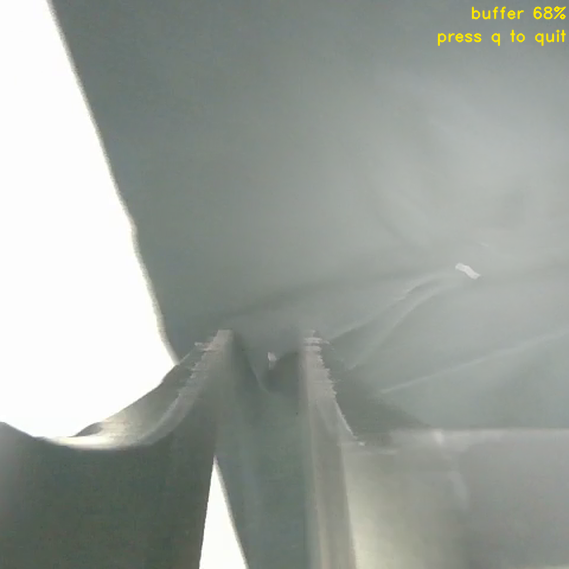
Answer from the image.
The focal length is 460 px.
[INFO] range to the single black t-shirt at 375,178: 18 cm
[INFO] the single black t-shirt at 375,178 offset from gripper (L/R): 4 cm right
